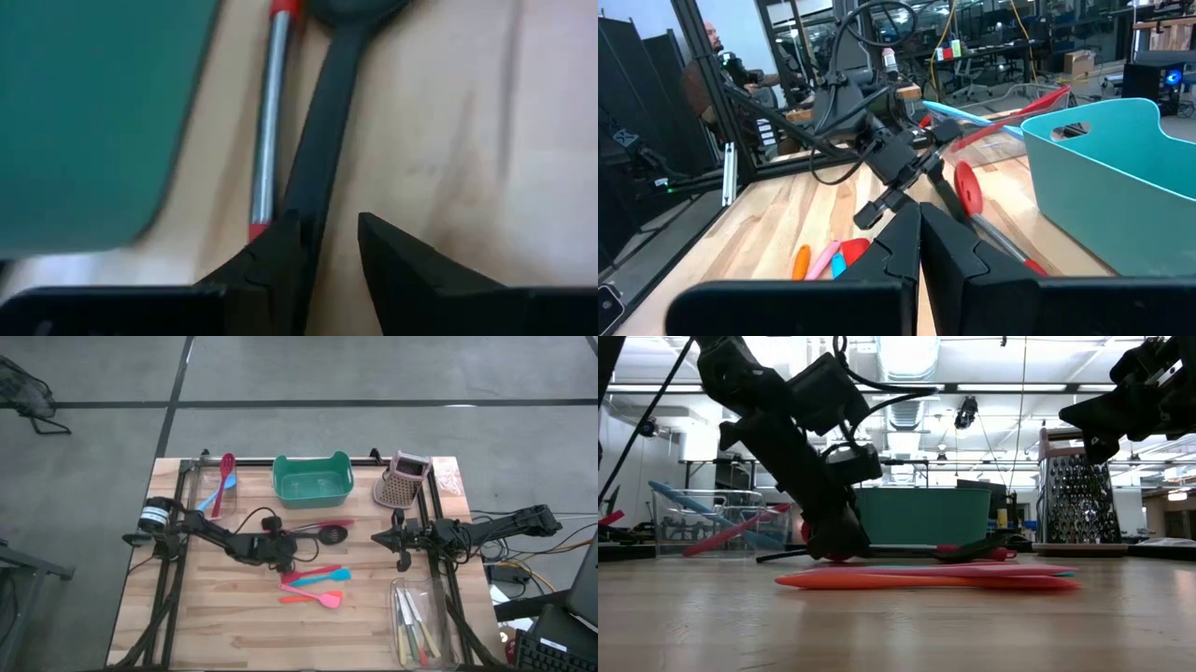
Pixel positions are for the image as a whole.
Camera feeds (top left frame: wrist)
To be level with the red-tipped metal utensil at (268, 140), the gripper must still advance 1.7 in.
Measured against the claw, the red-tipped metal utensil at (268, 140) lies left.
